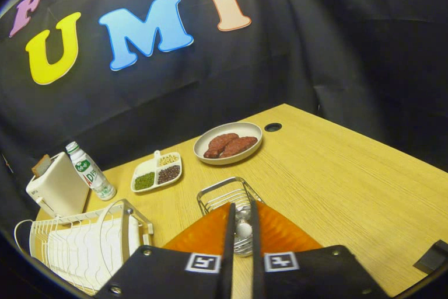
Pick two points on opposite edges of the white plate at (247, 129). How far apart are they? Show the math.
Actual size ≈ 19.0 cm
Edges: (195, 153), (262, 133)
Size in the image = √((262 - 195)² + (153 - 133)²) = 70 px
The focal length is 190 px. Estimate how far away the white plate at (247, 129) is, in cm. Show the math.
Distance from the camera = focal length · actual size / size in the image = 190 · 19.0 / 70 = 51.6 cm
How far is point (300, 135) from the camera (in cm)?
46.8
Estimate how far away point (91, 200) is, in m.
0.389
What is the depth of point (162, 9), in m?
0.581
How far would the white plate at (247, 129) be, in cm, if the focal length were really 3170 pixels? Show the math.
Distance from the camera = focal length · actual size / size in the image = 3170 · 19.0 / 70 = 860.4 cm
